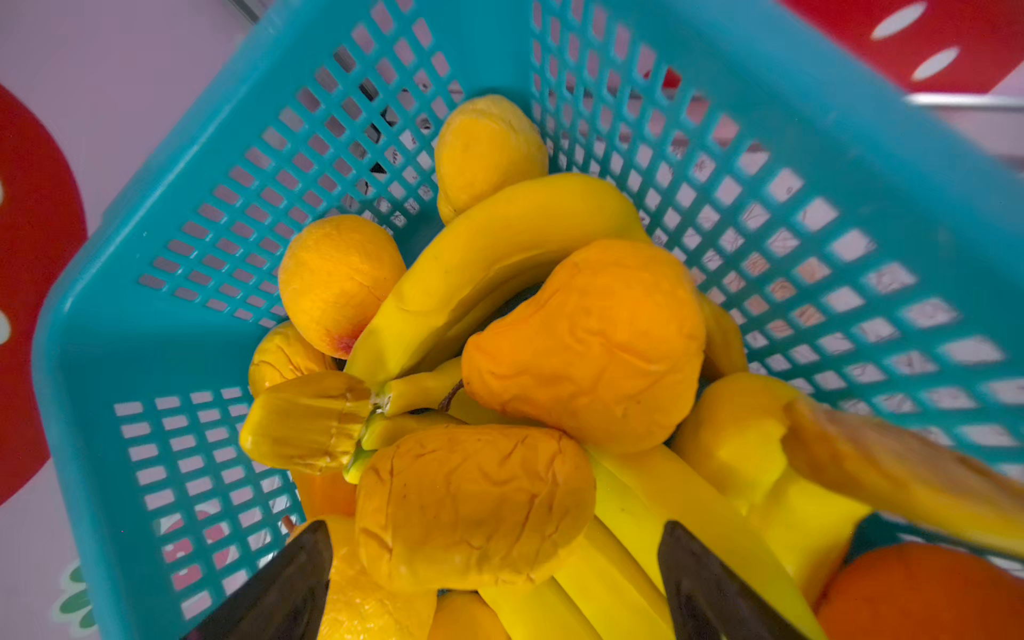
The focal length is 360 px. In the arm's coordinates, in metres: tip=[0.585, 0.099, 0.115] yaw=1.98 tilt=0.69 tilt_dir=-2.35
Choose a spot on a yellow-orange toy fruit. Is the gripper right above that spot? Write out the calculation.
Yellow-orange toy fruit: at (588, 363)
Going straight down, the gripper lands at: (503, 531)
Gap right in the picture ≈ 0.025 m
Gap up in the picture ≈ 0.043 m
Picture right, in the arm's axes = (cos(yaw), sin(yaw)) = (cos(1.98), sin(1.98)) = (-0.398, 0.917)
Picture up, in the arm's axes = (-sin(yaw), cos(yaw)) = (-0.917, -0.398)
Move = gap right · picture right + gap up · picture up = 0.025 · (-0.398, 0.917) + 0.043 · (-0.917, -0.398) = (-0.049, 0.006) m
New position = tip + move = (0.585, 0.099) + (-0.049, 0.006) = (0.536, 0.105) m
Length of the move = √((-0.049)² + 0.006²) = 0.049 m
Lined up (within 0.02 m)? 0.049 ≥ 0.02, so no
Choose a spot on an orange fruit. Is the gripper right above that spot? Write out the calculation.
Orange fruit: at (915, 590)
Going straight down, the gripper lands at: (503, 531)
Gap right in the picture ≈ 0.109 m
Gap up in the picture ≈ -0.015 m
Picture right, in the arm's axes = (cos(yaw), sin(yaw)) = (cos(1.98), sin(1.98)) = (-0.398, 0.917)
Picture up, in the arm's axes = (-sin(yaw), cos(yaw)) = (-0.917, -0.398)
Move = gap right · picture right + gap up · picture up = 0.109 · (-0.398, 0.917) + (-0.015) · (-0.917, -0.398) = (-0.030, 0.106) m
New position = tip + move = (0.585, 0.099) + (-0.030, 0.106) = (0.555, 0.205) m
Length of the move = √((-0.030)² + 0.106²) = 0.110 m
Lined up (within 0.02 m)? 0.110 ≥ 0.02, so no
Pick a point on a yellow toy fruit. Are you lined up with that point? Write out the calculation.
Yellow toy fruit: at (343, 268)
Going straight down, the gripper lands at: (503, 531)
Gap right in the picture ≈ -0.081 m
Gap up in the picture ≈ 0.090 m
Picture right, in the arm's axes = (cos(yaw), sin(yaw)) = (cos(1.98), sin(1.98)) = (-0.398, 0.917)
Picture up, in the arm's axes = (-sin(yaw), cos(yaw)) = (-0.917, -0.398)
Move = gap right · picture right + gap up · picture up = -0.081 · (-0.398, 0.917) + 0.090 · (-0.917, -0.398) = (-0.050, -0.110) m
New position = tip + move = (0.585, 0.099) + (-0.050, -0.110) = (0.535, -0.011) m
Length of the move = √((-0.050)² + (-0.110)²) = 0.121 m
Lined up (within 0.02 m)? 0.121 ≥ 0.02, so no
